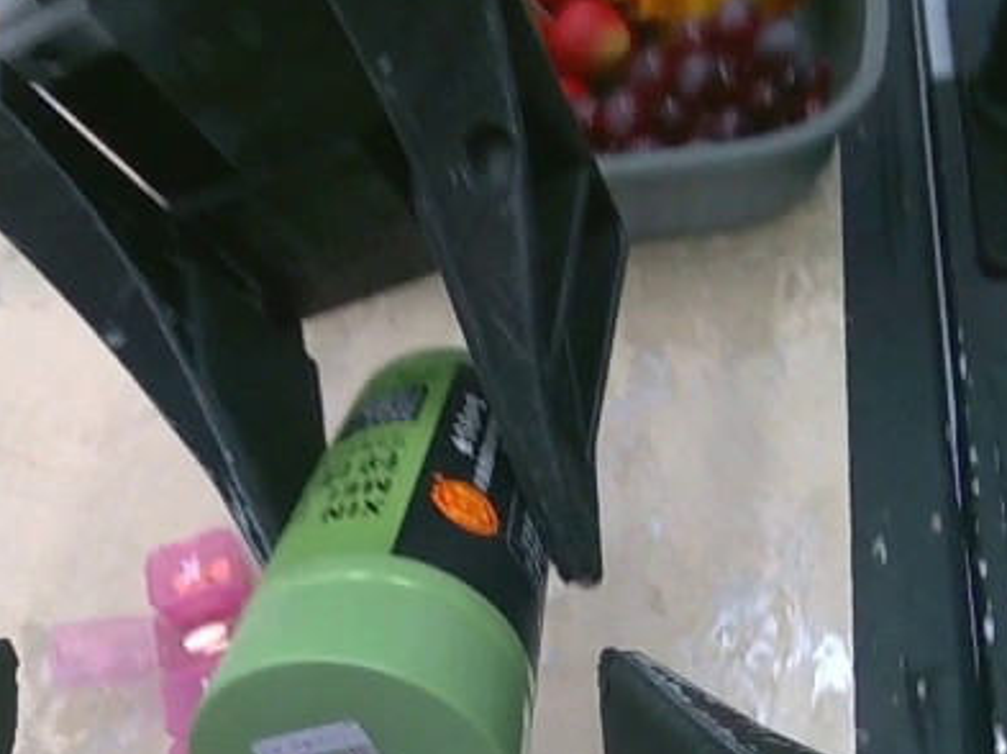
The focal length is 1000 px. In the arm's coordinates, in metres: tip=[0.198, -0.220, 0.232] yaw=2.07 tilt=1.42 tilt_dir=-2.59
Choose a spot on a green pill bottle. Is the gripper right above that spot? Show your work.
Green pill bottle: at (362, 727)
Spot straight below the gripper: (304, 675)
Offset right in the image: about 0.011 m
Offset up in the image: about -0.011 m
Image right, in the arm's axes = (cos(yaw), sin(yaw)) = (cos(2.07), sin(2.07)) = (-0.479, 0.878)
Image up, in the arm's axes = (-sin(yaw), cos(yaw)) = (-0.878, -0.479)
Move = offset right * image right + offset up * image up = 0.011 * (-0.479, 0.878) + (-0.011) * (-0.878, -0.479) = (0.004, 0.015) m
Goal = tip + move = (0.198, -0.220) + (0.004, 0.015) = (0.202, -0.205) m
Distance to move = sqrt(0.004^2 + 0.015^2) = 0.016 m
Lined up (within 0.02 m)? 0.016 < 0.02, so yes
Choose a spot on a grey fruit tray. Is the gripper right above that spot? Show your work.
Grey fruit tray: at (705, 188)
Spot straight below the gripper: (304, 675)
Offset right in the image: about 0.106 m
Offset up in the image: about 0.285 m
Image right, in the arm's axes = (cos(yaw), sin(yaw)) = (cos(2.07), sin(2.07)) = (-0.479, 0.878)
Image up, in the arm's axes = (-sin(yaw), cos(yaw)) = (-0.878, -0.479)
Move = offset right * image right + offset up * image up = 0.106 * (-0.479, 0.878) + 0.285 * (-0.878, -0.479) = (-0.301, -0.043) m
Goal = tip + move = (0.198, -0.220) + (-0.301, -0.043) = (-0.103, -0.263) m
Distance to move = sqrt((-0.301)^2 + (-0.043)^2) = 0.304 m
Lined up (within 0.02 m)? 0.304 >= 0.02, so no
